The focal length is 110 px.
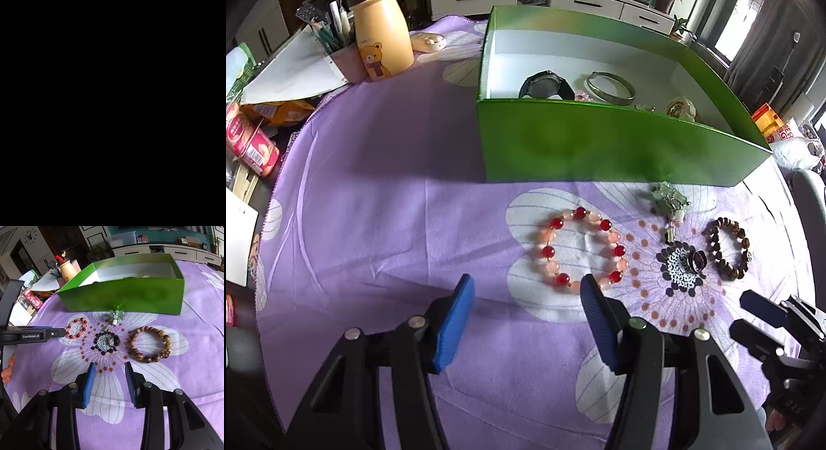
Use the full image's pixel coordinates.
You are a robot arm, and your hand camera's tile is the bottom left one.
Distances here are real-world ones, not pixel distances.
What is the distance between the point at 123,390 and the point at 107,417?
0.044 metres

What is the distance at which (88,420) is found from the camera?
114mm

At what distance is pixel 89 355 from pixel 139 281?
14.7 centimetres

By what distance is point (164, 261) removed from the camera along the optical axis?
231mm

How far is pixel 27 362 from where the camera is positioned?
227 mm

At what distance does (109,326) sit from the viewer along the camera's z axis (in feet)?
0.659

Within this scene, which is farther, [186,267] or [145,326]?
[186,267]

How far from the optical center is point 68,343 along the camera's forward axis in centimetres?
21.3

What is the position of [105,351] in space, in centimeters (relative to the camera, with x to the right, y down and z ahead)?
(-1.0, 2.3, 17.4)

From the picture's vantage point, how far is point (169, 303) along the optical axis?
0.513 feet

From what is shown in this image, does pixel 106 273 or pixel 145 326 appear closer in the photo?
pixel 145 326

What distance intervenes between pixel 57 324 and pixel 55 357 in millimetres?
114

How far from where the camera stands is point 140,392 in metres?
0.074

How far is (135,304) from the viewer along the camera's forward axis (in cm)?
18.7

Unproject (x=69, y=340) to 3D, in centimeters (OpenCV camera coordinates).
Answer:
(-9.1, 0.5, 21.7)

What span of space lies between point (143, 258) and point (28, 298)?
0.534 metres

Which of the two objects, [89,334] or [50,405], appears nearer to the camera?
[50,405]
